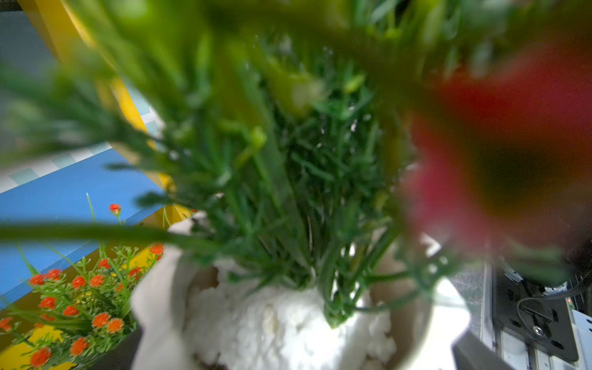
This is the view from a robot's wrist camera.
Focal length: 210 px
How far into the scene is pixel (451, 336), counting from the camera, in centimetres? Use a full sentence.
The camera sees pixel (451, 336) at a depth of 5.6 cm.
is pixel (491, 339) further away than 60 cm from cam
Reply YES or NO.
NO
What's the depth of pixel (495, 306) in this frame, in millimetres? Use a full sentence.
Seen from the camera, pixel (495, 306) lies at a depth of 264 mm.
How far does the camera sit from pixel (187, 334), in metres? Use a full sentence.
Pixel (187, 334) has a depth from the camera of 0.067 m.
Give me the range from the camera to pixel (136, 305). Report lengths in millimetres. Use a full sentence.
The depth of pixel (136, 305) is 61 mm.
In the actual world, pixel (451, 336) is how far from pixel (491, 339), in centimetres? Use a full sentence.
The segment joining pixel (451, 336) and pixel (491, 339) has a length of 29.5 cm.
